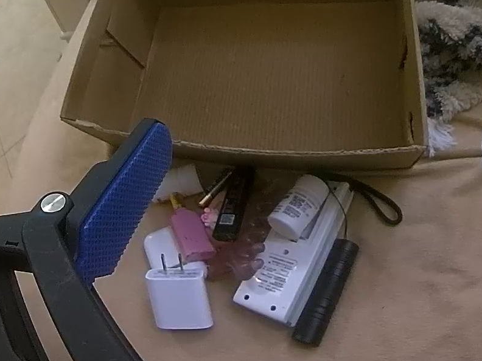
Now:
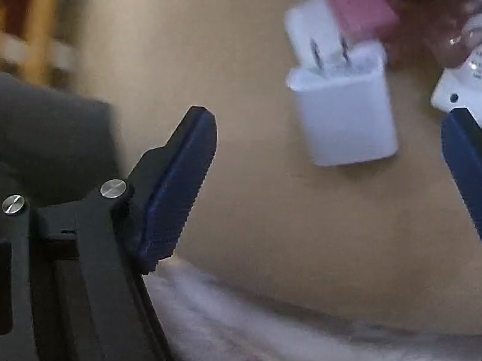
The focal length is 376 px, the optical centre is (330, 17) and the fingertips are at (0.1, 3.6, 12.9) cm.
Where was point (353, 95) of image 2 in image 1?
[185, 287]
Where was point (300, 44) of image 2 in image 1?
[153, 256]
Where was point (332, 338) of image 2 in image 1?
out of view
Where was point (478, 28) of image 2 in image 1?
[258, 259]
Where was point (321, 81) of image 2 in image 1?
[165, 277]
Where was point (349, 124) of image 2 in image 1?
[181, 305]
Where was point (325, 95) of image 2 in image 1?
[167, 284]
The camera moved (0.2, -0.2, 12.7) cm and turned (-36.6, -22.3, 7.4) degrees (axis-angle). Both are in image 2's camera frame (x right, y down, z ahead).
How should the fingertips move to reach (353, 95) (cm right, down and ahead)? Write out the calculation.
In image 1: (185, 287)
Lens distortion: too large to triangulate
Estimated depth ≈ 16.8 cm
Right of the camera = (x - centre x) · depth / focal length = (353 - 330) · 16.8 / 376 = 1.0 cm
Down from the camera = (y - centre y) · depth / focal length = (95 - 17) · 16.8 / 376 = 3.5 cm
Offset = (right, down, depth) - fingertips = (1.0, 3.5, 16.8) - (0.1, 3.6, 12.9) = (0.9, -0.1, 3.9) cm
Between the fingers? no
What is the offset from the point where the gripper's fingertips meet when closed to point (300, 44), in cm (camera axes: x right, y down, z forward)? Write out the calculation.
In image 1: (153, 256)
Lens distortion: too large to triangulate
Estimated depth ≈ 19.7 cm
Right of the camera = (x - centre x) · depth / focal length = (300 - 330) · 19.7 / 376 = -1.6 cm
Down from the camera = (y - centre y) · depth / focal length = (44 - 17) · 19.7 / 376 = 1.4 cm
Offset = (right, down, depth) - fingertips = (-1.6, 1.4, 19.7) - (0.1, 3.6, 12.9) = (-1.7, -2.2, 6.8) cm
Between the fingers? no
